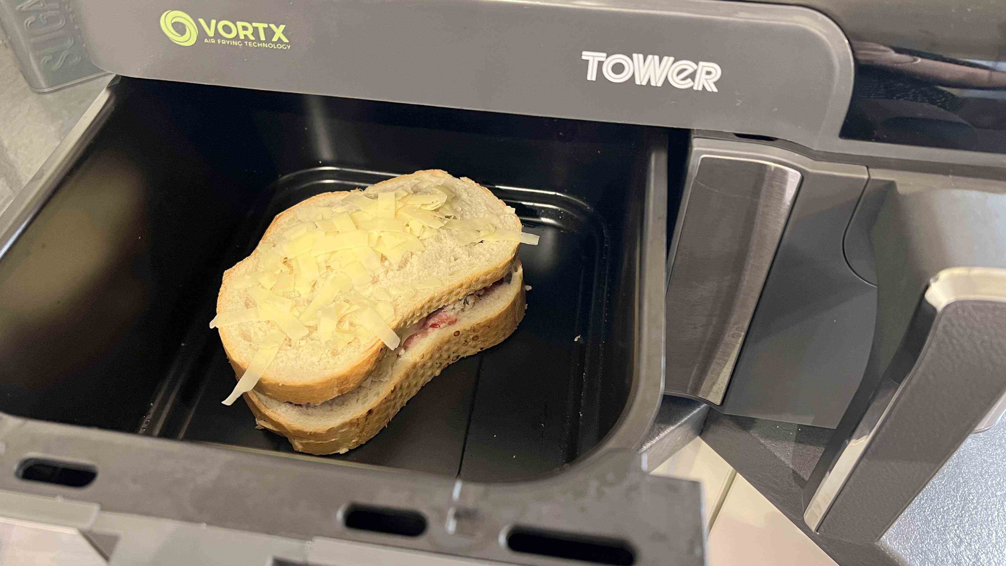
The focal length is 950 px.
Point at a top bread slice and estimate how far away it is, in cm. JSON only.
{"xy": [361, 354], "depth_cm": 36.3}
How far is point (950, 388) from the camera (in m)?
0.27
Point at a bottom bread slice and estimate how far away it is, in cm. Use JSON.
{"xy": [395, 377], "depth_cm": 38.2}
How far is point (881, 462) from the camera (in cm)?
28.5
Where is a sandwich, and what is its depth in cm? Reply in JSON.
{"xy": [367, 303], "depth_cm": 36.9}
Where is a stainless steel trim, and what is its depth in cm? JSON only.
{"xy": [721, 266], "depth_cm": 33.2}
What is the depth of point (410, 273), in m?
0.38
